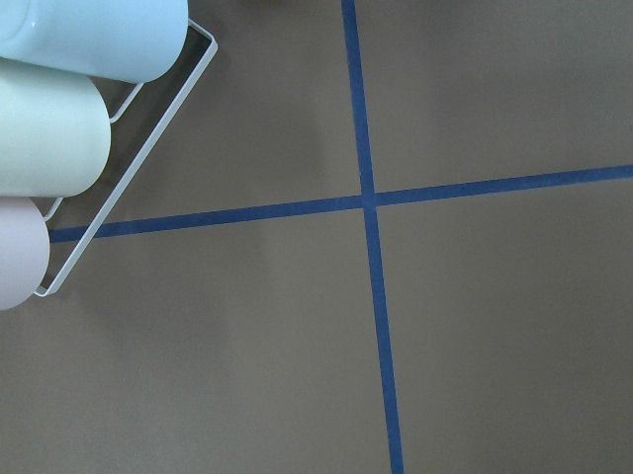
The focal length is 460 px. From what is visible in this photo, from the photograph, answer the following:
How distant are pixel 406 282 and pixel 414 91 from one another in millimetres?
144

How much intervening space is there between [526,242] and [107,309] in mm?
322

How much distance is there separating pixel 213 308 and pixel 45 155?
16.4 cm

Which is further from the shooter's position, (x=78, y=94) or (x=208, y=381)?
(x=208, y=381)

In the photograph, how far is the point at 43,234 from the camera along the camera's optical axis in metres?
0.255

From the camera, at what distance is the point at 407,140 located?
0.344 meters

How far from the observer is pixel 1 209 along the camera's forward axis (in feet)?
0.780

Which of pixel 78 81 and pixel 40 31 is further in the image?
pixel 78 81

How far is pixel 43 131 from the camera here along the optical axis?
0.223 metres

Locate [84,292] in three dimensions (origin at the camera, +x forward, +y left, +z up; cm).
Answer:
(34.7, 17.5, -4.0)

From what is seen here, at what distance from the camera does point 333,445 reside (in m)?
0.358

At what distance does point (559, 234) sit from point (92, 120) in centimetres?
32.7

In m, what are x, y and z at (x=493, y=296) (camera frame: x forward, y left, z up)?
(0.352, -0.135, -0.044)

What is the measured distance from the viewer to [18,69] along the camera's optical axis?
0.713 ft

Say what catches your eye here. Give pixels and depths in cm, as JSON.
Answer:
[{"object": "cup rack", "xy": [132, 169], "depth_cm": 33.7}]

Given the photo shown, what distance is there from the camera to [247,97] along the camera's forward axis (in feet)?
1.114

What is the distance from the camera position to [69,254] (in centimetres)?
34.3
